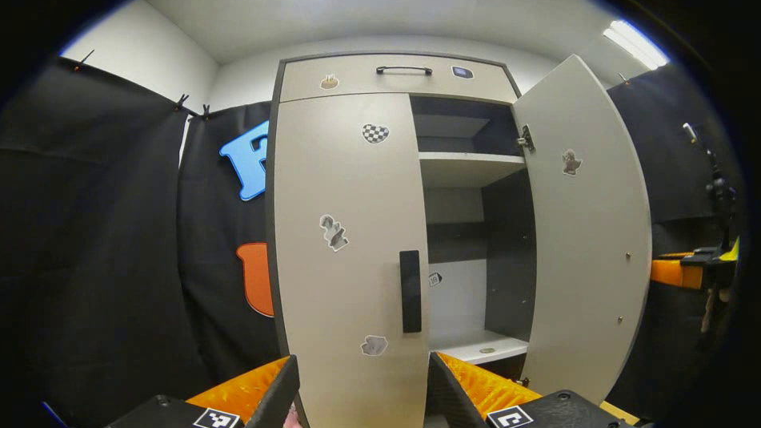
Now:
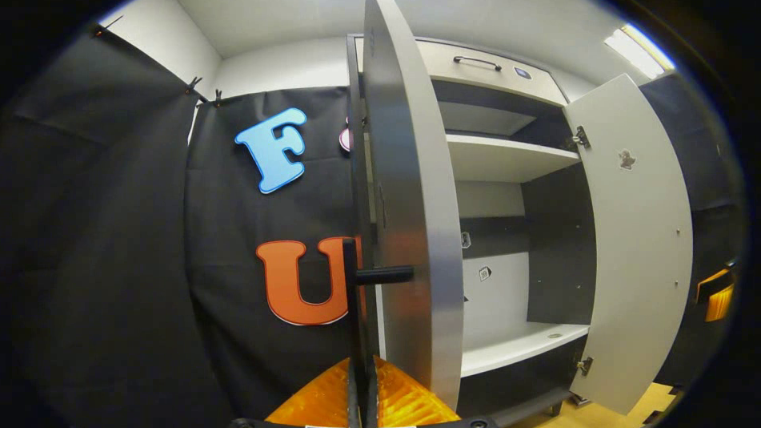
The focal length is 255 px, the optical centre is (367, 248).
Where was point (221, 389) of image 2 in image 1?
[208, 369]
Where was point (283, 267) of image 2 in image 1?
[258, 265]
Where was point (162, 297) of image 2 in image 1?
[160, 289]
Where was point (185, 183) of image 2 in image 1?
[179, 192]
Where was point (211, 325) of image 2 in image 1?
[201, 313]
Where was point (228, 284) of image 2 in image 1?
[214, 279]
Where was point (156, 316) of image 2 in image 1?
[155, 305]
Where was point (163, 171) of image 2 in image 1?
[160, 184]
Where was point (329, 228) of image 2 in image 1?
hidden
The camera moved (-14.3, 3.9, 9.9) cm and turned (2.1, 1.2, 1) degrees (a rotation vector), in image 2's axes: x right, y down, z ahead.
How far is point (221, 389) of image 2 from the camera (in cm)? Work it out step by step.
Same point in image 1: (208, 369)
Lens distortion: too large to triangulate
Estimated depth: about 64.7 cm
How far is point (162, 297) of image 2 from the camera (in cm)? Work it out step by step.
Same point in image 1: (160, 289)
Lens distortion: too large to triangulate
Estimated depth: about 55.1 cm
